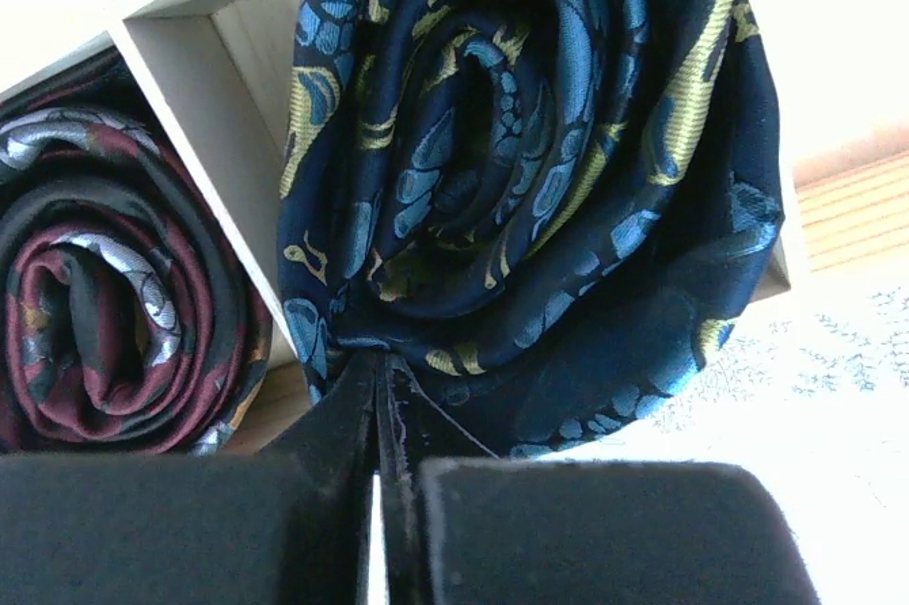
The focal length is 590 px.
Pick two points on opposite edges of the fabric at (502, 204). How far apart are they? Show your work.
Actual span ≈ 8.7 cm
Edges: (284, 204), (779, 204)
Span in pixels = 779 - 284 = 495 px
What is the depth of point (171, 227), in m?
0.134
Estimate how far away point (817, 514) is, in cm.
20.6
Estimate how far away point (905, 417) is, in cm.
18.6
